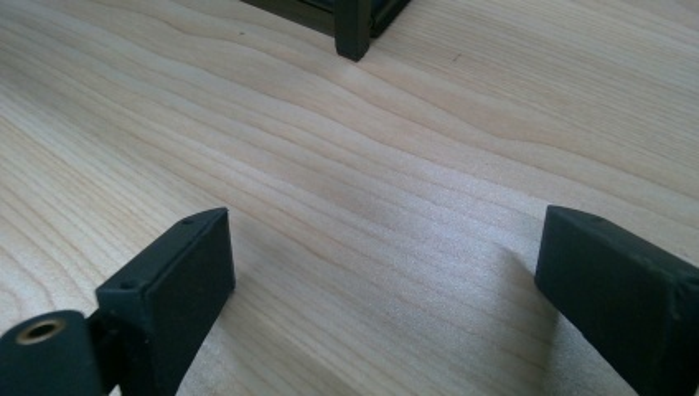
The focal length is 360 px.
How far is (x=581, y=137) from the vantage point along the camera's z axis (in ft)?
0.399

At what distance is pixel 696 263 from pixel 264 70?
0.152 m

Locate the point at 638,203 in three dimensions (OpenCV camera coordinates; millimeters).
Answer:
(90, 1, 109)

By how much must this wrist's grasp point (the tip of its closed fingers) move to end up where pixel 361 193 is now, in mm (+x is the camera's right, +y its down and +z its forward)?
(-5, -10, 0)

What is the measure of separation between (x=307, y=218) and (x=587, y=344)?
0.082 m

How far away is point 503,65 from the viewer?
13.9cm

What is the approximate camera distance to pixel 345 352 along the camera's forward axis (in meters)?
0.091

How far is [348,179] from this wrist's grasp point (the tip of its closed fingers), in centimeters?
1.7

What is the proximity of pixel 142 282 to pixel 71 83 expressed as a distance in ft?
0.408

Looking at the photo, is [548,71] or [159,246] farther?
[548,71]

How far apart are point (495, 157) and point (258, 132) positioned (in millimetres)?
81

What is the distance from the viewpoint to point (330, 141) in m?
0.122

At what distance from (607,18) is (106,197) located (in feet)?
0.676

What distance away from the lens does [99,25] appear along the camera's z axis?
0.507ft

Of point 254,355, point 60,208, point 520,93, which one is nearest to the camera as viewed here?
point 254,355

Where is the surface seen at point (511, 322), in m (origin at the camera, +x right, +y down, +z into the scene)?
(0.043, 0.032, 0.093)

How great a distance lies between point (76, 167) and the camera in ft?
0.390

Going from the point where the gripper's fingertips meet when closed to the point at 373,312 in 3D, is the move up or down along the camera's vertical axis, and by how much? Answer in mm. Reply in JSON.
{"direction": "down", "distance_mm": 22}

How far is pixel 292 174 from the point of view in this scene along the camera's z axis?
0.116 meters

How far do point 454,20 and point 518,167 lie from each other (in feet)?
0.249

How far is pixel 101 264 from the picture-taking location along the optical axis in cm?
10.2

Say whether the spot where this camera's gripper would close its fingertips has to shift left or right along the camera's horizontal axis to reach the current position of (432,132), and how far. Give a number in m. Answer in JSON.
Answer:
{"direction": "right", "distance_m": 0.020}

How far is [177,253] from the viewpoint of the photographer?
0.216 feet

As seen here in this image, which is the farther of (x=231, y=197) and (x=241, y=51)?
(x=241, y=51)

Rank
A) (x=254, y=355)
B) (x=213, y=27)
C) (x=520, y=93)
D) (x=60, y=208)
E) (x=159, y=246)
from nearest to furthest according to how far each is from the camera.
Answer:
(x=159, y=246), (x=254, y=355), (x=60, y=208), (x=520, y=93), (x=213, y=27)

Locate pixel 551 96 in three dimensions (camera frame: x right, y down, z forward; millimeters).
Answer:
(75, -38, 131)

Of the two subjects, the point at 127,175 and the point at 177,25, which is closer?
the point at 127,175
